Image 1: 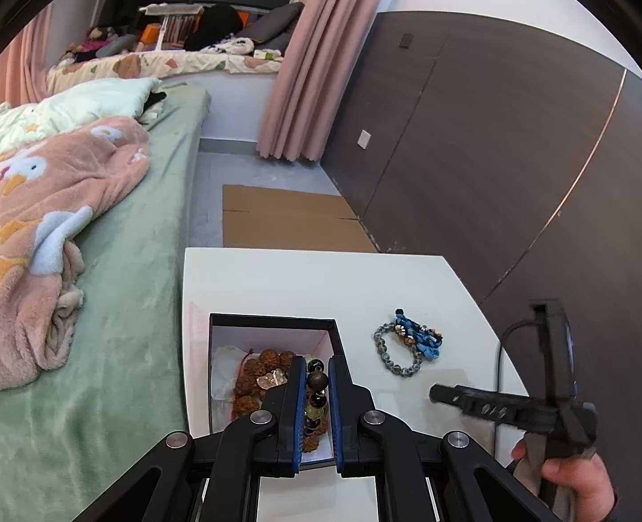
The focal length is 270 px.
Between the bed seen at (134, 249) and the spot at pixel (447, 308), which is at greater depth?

the spot at pixel (447, 308)

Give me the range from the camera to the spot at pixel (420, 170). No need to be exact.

1005 millimetres

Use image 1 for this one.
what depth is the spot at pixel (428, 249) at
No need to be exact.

974 millimetres

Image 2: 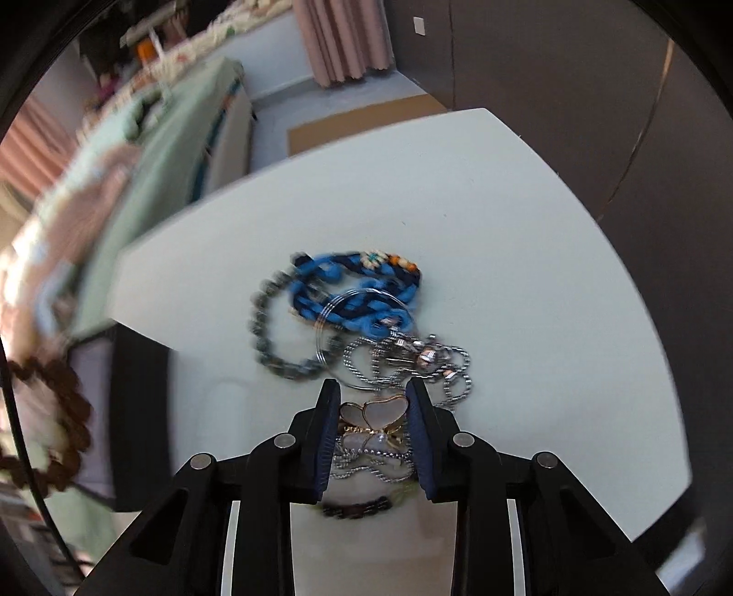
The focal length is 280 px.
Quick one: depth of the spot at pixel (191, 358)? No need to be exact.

169 millimetres

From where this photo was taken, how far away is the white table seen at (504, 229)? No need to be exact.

159 millimetres

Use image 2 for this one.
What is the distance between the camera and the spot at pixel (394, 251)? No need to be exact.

168 millimetres

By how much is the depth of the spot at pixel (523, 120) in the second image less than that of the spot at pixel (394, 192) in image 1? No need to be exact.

626 millimetres

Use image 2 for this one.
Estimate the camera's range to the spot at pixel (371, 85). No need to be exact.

1107 millimetres

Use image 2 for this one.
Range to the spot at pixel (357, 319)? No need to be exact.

142 millimetres

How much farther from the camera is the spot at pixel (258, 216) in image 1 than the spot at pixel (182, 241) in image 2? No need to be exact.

968 millimetres

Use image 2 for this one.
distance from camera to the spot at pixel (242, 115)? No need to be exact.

890 millimetres

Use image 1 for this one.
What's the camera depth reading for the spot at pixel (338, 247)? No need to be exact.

1187 millimetres

